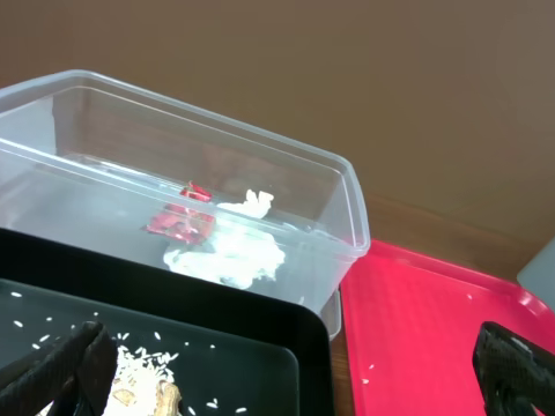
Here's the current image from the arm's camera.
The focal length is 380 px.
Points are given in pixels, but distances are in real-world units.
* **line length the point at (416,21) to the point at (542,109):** 10.1 inches
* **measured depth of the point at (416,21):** 20.3 inches
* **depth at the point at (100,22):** 20.7 inches
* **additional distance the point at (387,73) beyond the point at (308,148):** 5.0 inches
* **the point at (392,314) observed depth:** 15.1 inches
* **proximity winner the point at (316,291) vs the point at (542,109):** the point at (316,291)
